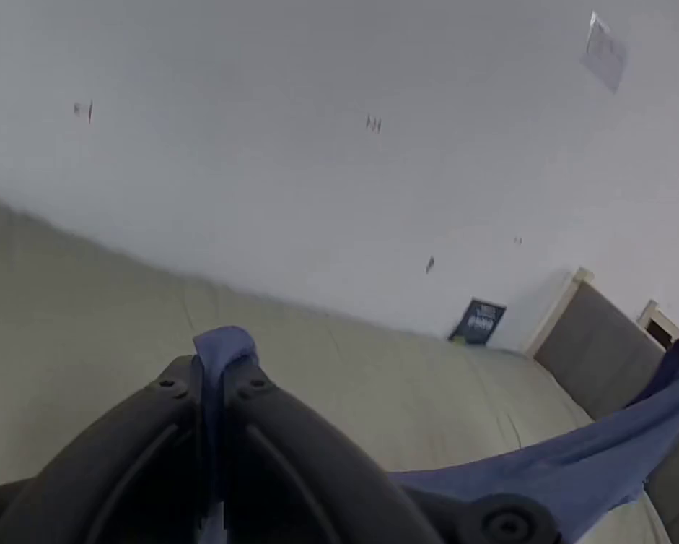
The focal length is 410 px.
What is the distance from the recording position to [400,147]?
0.974 metres

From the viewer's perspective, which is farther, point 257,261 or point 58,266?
point 257,261

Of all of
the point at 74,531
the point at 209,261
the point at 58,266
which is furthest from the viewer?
the point at 209,261

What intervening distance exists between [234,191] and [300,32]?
0.398 meters

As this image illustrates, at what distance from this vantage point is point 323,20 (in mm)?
781

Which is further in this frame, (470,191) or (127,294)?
(470,191)

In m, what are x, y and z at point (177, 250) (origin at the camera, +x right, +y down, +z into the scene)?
(-0.399, -0.047, 0.962)

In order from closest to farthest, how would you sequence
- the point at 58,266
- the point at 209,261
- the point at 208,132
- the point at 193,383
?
the point at 193,383 < the point at 58,266 < the point at 208,132 < the point at 209,261

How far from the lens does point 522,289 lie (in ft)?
4.365

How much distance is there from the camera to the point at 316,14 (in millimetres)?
770

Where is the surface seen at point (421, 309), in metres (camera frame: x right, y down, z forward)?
(0.247, 0.116, 1.247)

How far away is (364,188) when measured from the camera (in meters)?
1.003

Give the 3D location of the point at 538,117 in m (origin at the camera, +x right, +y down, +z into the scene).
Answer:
(0.584, -0.387, 1.041)

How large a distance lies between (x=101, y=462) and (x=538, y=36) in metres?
1.232

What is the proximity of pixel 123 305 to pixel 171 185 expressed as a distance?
1.067ft

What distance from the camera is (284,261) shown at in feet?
3.449

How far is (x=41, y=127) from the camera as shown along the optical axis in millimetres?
724

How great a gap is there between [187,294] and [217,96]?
1.454 feet

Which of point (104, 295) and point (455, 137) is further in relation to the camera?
point (455, 137)

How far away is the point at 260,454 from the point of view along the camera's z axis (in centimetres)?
8.0

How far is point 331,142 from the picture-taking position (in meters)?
0.926

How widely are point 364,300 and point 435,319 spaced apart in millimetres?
263

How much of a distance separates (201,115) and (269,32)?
240mm
